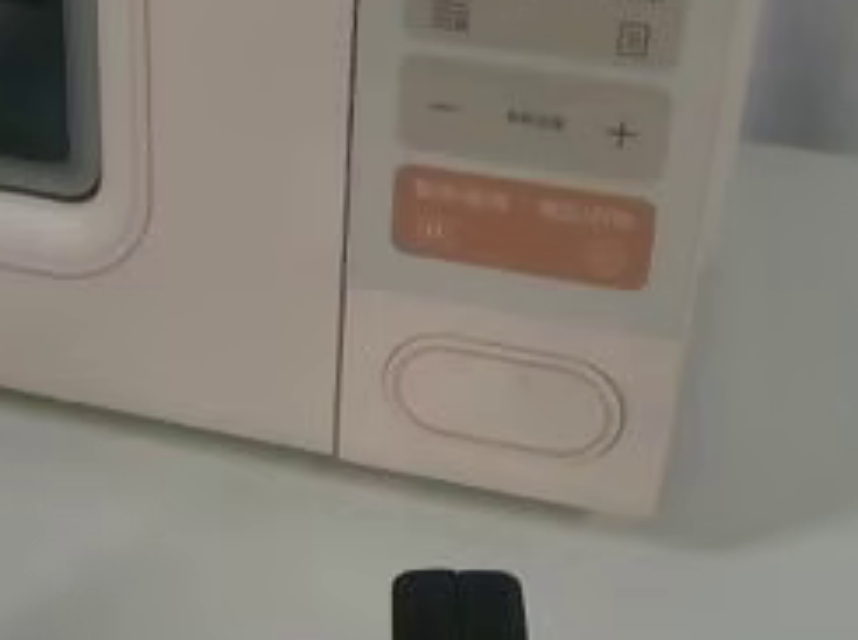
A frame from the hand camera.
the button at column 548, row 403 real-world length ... 57 millimeters
